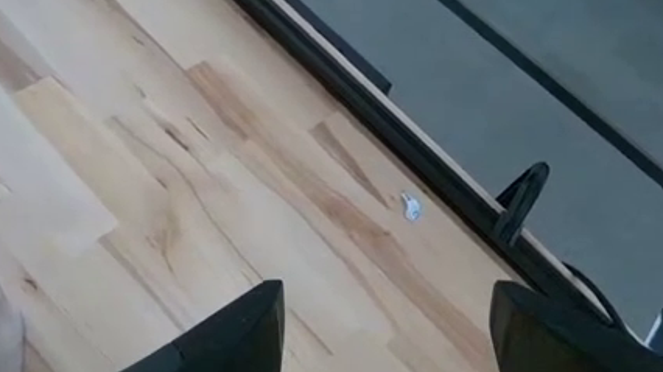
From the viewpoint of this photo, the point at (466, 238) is 0.454 m away.
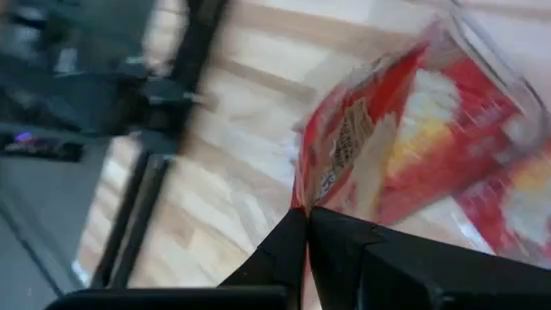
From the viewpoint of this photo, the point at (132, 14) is 2.496 m away.
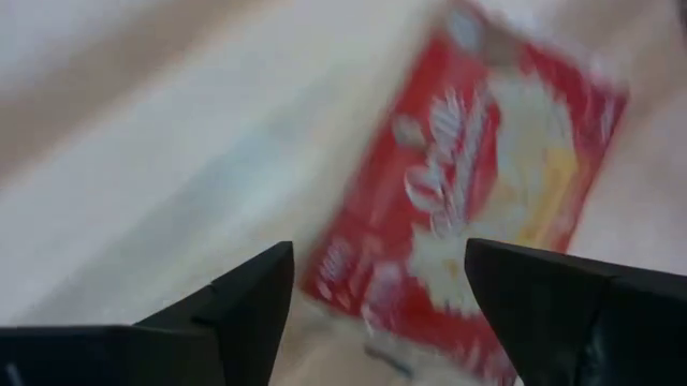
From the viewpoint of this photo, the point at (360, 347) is 0.139 m away.
